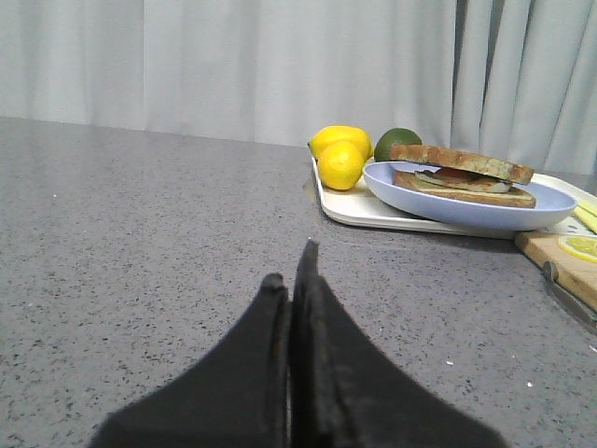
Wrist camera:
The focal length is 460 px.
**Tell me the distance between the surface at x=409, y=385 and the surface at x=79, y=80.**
79.7 cm.

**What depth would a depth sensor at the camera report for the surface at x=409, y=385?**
6.7 cm.

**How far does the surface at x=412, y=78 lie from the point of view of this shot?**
76.6 cm.

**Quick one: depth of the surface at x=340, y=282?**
34.8 cm.

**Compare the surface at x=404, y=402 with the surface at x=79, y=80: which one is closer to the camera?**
The surface at x=404, y=402.

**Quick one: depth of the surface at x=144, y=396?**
21.6 cm.

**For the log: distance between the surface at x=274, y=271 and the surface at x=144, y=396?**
15.1 cm.

